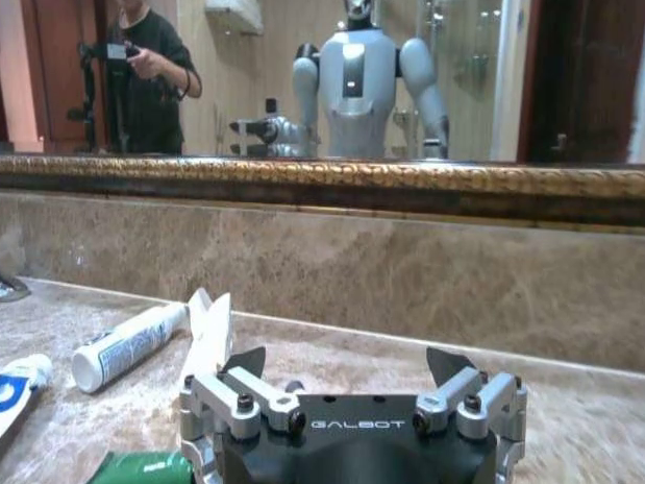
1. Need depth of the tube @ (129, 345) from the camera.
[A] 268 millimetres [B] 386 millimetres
[B]
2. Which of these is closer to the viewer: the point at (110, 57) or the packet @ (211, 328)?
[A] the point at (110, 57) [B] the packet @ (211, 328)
[B]
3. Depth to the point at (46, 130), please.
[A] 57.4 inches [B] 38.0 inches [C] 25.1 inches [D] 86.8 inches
[D]
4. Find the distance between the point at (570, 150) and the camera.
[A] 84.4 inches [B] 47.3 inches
[B]
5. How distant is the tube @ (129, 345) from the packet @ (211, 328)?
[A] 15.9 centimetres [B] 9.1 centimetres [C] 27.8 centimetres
[B]
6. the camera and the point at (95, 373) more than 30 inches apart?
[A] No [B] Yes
[A]
